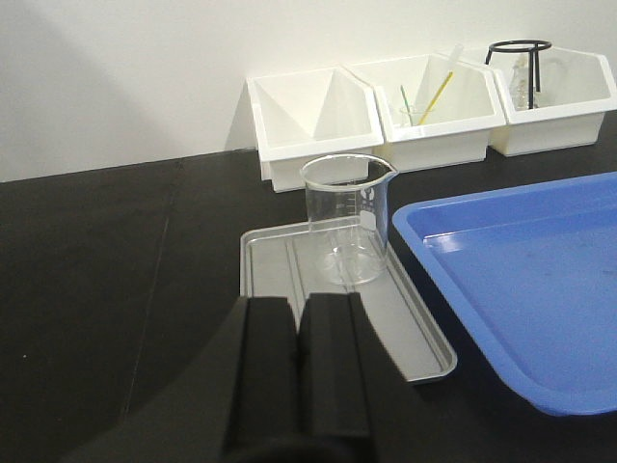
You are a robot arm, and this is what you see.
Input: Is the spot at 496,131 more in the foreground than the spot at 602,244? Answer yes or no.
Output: no
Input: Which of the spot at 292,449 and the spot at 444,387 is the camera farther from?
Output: the spot at 444,387
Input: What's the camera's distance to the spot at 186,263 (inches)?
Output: 19.1 inches
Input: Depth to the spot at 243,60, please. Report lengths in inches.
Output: 29.3 inches
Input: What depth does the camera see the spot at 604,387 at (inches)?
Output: 11.7 inches
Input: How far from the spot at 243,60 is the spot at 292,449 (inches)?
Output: 28.8 inches
